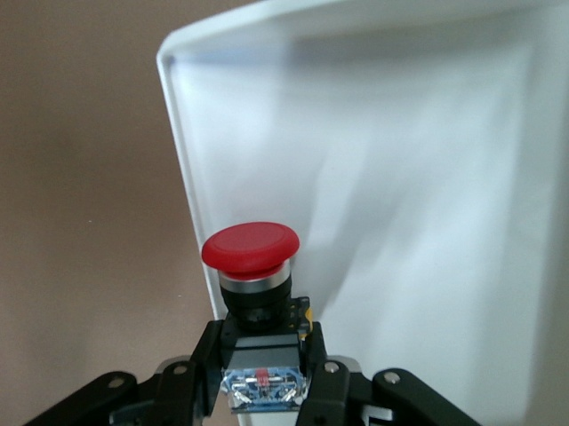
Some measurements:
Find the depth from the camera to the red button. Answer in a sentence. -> The red button sits 13.5 cm from the camera.
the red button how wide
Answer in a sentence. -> The red button is roughly 4.0 cm across.
